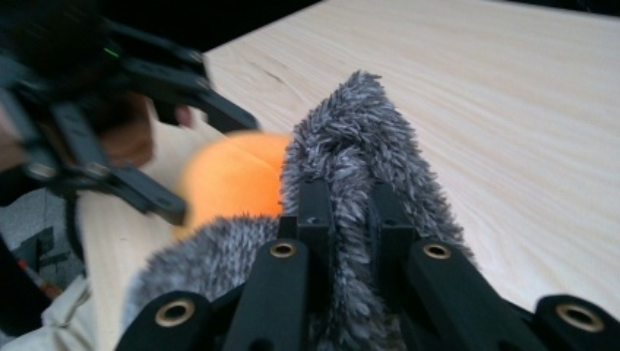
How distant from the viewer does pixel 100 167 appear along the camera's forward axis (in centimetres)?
14.7

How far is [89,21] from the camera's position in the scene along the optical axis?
0.173m

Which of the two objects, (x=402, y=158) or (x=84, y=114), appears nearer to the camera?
(x=402, y=158)

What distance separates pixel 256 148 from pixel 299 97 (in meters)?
0.248

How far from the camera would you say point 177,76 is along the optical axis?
0.182 meters

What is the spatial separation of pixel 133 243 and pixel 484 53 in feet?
1.366

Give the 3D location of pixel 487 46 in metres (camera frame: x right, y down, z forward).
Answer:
(0.214, -0.155, 0.379)

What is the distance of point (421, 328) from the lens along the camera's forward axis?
62 millimetres

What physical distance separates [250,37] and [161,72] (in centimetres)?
40.5

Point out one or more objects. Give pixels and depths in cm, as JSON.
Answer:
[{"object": "plush", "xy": [234, 179], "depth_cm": 12.8}]

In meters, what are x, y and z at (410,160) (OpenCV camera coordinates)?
(0.034, -0.005, 0.107)

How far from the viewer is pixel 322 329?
76 mm

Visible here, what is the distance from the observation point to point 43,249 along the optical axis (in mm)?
1247

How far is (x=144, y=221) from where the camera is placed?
0.279m

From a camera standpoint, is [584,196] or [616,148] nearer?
[584,196]

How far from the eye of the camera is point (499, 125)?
0.918ft

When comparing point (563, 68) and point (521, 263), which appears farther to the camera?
point (563, 68)
